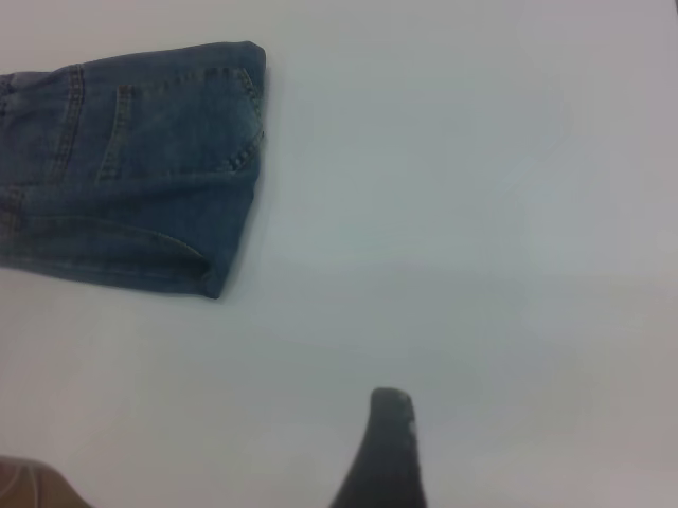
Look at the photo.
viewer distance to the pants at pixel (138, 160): 22 inches
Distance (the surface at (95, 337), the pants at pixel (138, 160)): 6 inches
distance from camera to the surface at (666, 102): 21 inches
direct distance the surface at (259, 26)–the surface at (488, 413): 17 inches
